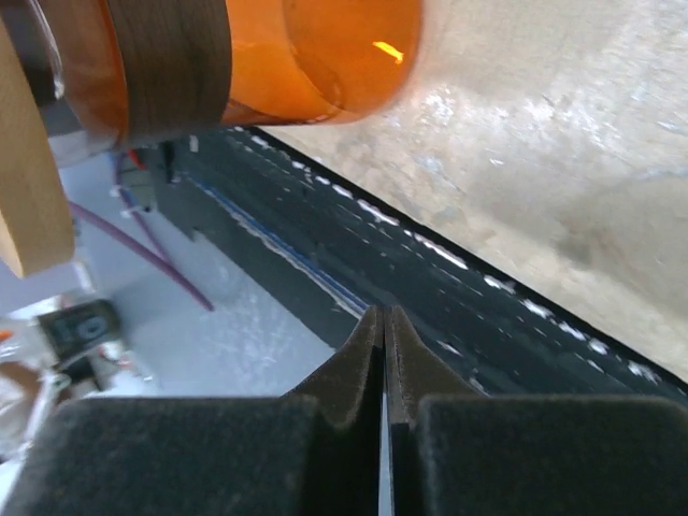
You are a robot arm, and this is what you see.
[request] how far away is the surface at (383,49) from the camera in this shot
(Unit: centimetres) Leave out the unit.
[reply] 18
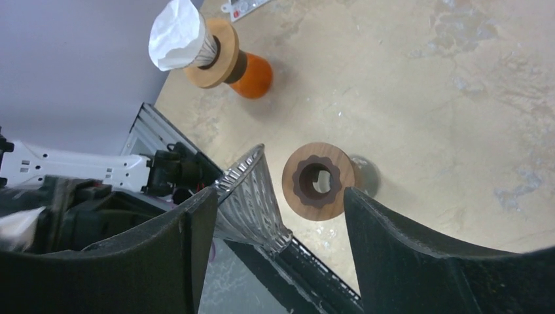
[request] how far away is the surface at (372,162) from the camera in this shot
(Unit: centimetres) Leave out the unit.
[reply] 47
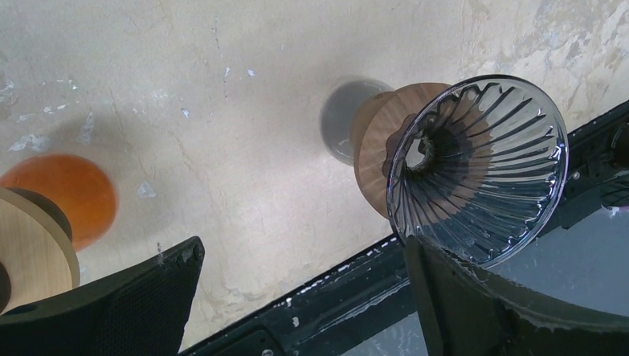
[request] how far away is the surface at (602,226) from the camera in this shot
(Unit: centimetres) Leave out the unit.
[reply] 46
